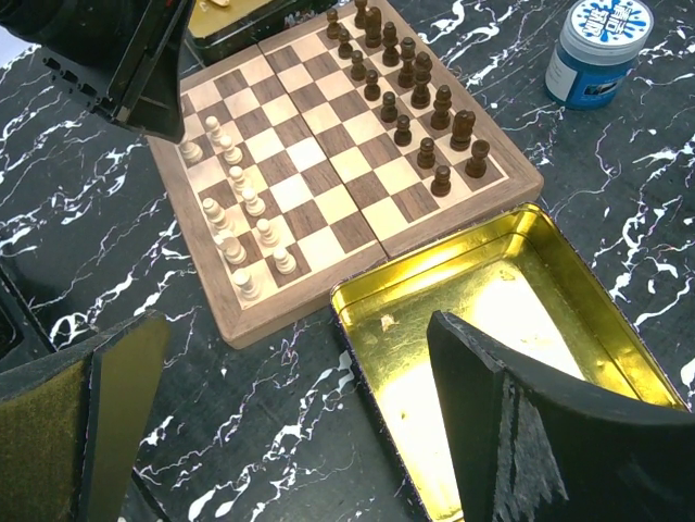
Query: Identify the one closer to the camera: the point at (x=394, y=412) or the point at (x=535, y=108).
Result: point at (x=394, y=412)
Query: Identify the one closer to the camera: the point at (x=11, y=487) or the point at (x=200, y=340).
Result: point at (x=11, y=487)
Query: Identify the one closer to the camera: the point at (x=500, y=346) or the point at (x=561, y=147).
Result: point at (x=500, y=346)
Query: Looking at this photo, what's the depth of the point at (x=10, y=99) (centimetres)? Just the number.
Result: 53.9
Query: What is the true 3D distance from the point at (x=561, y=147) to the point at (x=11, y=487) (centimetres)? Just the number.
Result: 45.6
